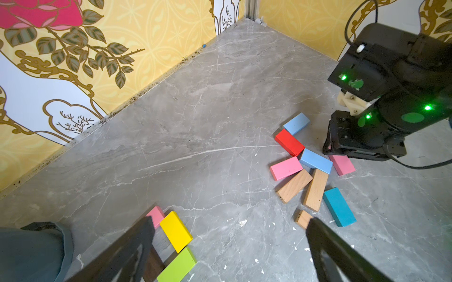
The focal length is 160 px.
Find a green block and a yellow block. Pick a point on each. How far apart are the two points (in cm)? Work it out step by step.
Green block: pixel (178, 266), depth ≈ 26.3 cm
Yellow block: pixel (175, 230), depth ≈ 28.5 cm
Gap across the image ≈ 4.6 cm
Depth gap = 28.5 - 26.3 = 2.2 cm
Distance = √(gap across the image² + depth gap²) = √(4.6² + 2.2²) = 5.1 cm
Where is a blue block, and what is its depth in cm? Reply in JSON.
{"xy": [315, 161], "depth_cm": 32.8}
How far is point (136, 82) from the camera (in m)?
0.453
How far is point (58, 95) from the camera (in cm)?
33.9
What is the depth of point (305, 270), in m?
0.265
